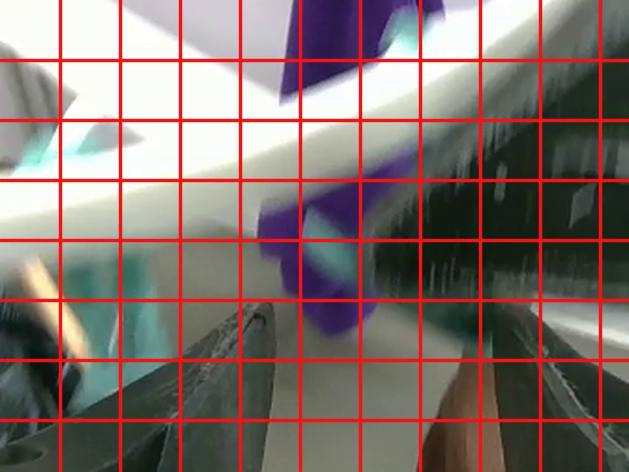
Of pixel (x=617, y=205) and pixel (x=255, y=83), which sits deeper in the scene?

Pixel (x=255, y=83).

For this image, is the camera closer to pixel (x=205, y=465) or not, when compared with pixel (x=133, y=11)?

Yep.

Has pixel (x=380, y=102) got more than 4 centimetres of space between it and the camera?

Yep.

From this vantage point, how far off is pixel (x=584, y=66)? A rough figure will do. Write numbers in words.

Nine centimetres.

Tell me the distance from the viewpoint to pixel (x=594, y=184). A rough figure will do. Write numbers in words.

Ten centimetres.

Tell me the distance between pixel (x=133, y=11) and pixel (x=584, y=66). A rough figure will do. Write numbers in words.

Sixty-one centimetres.

